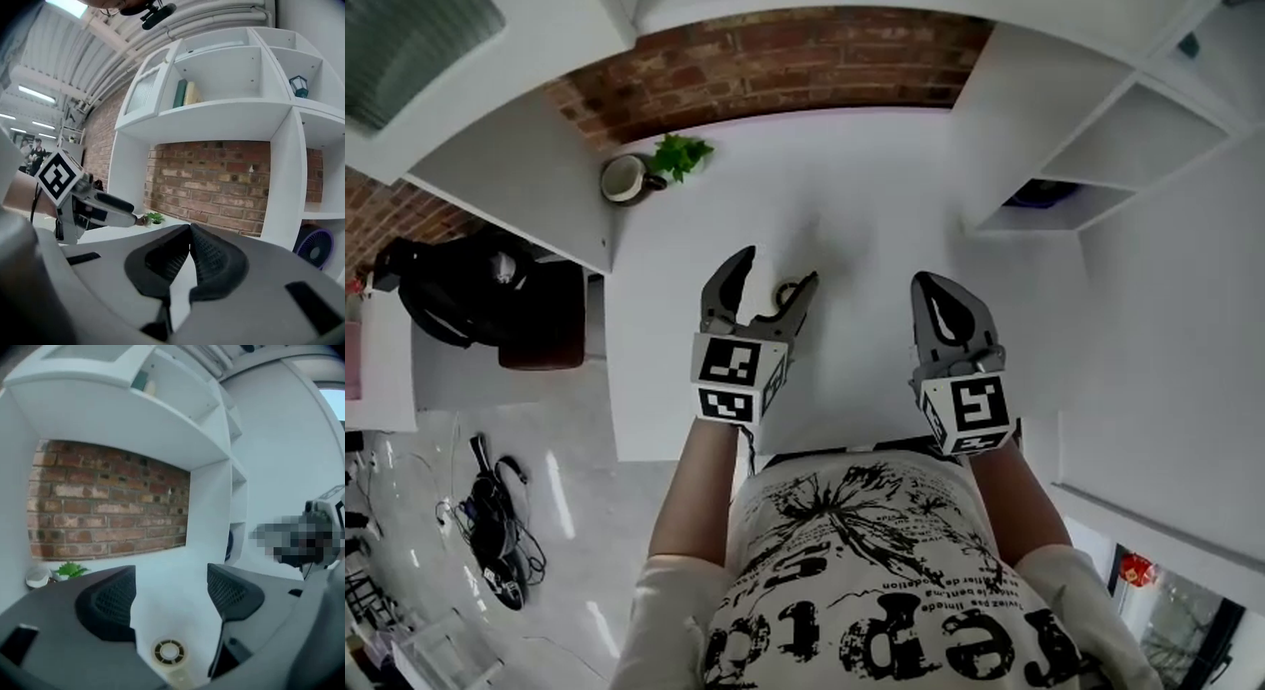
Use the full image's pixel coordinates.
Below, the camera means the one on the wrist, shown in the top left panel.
Q1. Guess how far the surface at (280,152) is from the lens. Use millimeters. A rough figure will do. Write numbers in words.
A1. Two hundred seventeen millimetres

Q2. What's the camera depth reading for the surface at (171,108) (millimeters)? A rough figure will do. Write numbers in words.
A2. Four hundred eight millimetres

Q3. In this picture, how far from the camera is the surface at (186,81) (millimeters)? A rough figure will do. Write numbers in words.
A3. Four hundred eight millimetres

